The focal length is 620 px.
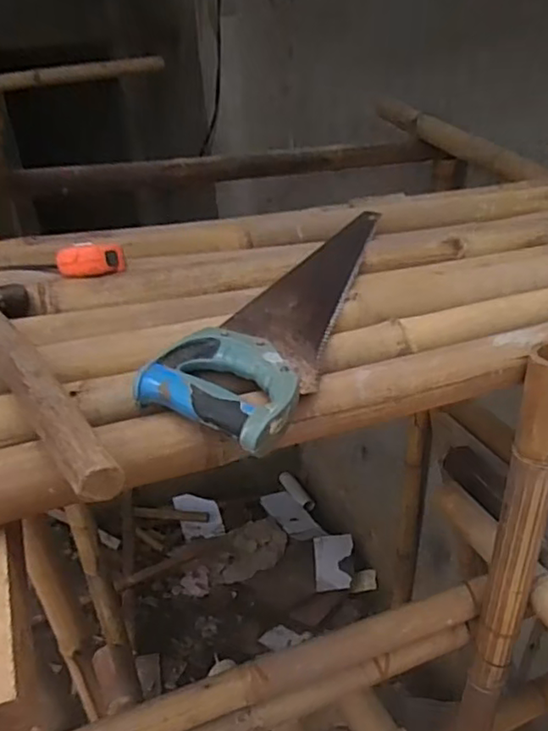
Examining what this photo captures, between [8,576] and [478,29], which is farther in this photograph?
[478,29]

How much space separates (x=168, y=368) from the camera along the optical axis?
51.5 cm

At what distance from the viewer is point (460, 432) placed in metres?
1.116

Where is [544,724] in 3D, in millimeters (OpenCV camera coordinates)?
(870, 1152, 1749)

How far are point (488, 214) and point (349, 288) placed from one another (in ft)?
1.335

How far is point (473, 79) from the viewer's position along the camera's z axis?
1.825 m

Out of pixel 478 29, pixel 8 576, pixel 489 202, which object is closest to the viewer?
pixel 8 576

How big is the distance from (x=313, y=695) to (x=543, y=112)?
146.4 centimetres

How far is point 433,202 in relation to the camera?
37.79 inches

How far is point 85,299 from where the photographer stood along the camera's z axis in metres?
0.685

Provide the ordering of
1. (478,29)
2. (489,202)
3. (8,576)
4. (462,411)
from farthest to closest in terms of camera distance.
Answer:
1. (478,29)
2. (462,411)
3. (489,202)
4. (8,576)

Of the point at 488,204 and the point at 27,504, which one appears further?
the point at 488,204

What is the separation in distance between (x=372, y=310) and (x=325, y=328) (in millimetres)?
82

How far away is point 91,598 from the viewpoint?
2.039m

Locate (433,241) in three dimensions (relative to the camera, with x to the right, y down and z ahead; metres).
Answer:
(0.209, -0.153, 0.824)

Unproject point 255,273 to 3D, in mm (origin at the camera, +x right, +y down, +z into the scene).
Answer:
(-17, -98, 739)

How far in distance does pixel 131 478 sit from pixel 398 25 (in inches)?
84.03

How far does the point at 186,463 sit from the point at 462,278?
0.410 metres

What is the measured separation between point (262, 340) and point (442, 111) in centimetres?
168.0

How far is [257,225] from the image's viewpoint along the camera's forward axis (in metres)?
0.873

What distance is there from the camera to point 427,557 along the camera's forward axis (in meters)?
2.573

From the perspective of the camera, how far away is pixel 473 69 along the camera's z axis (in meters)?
1.825
